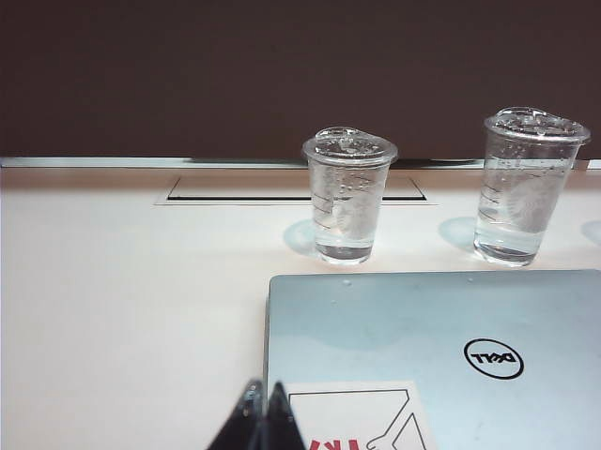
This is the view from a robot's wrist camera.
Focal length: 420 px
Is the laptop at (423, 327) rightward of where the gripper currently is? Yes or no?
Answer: Yes.
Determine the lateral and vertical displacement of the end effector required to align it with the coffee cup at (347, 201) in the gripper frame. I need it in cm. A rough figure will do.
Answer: The gripper should go 5 cm to the right and 10 cm down.
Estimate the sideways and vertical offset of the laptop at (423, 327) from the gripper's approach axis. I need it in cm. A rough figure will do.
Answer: The sideways and vertical offset from the gripper's axis to the laptop at (423, 327) is 10 cm to the right and 16 cm down.
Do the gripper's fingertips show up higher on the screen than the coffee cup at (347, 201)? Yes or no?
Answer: No.
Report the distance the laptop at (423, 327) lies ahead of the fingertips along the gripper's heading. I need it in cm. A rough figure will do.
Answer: Approx. 19 cm.
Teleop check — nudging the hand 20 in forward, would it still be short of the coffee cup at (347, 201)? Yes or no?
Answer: No.
